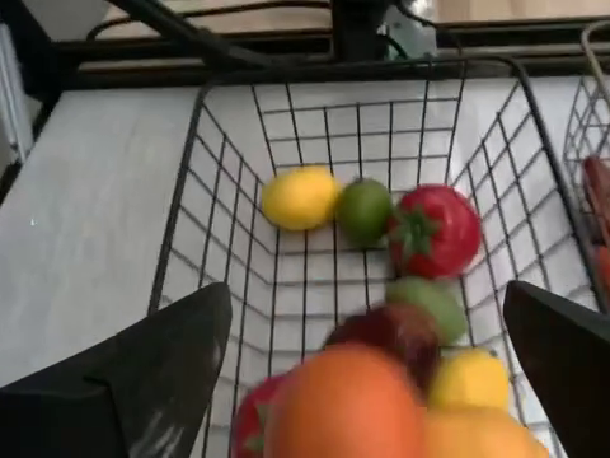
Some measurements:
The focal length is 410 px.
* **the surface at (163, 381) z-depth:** 2.9 inches
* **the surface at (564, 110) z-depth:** 15.8 inches
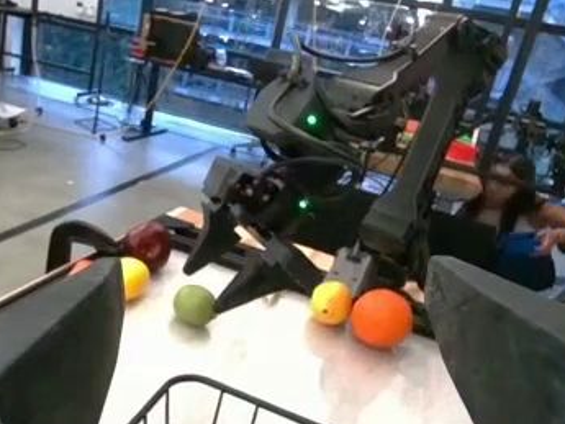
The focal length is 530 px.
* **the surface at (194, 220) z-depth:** 36.0 inches
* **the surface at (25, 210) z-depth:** 103.6 inches
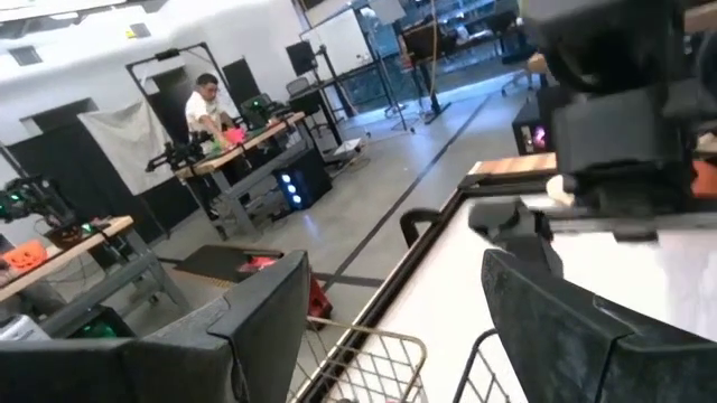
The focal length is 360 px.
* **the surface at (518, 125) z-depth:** 79.1 inches
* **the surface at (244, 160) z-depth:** 133.4 inches
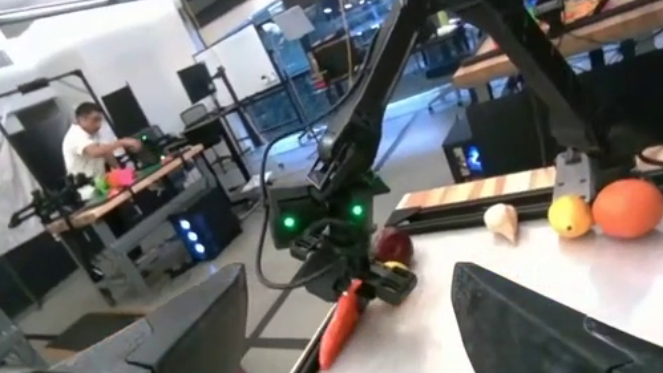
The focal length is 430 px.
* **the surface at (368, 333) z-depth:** 23.6 inches
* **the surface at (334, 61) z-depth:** 157.4 inches
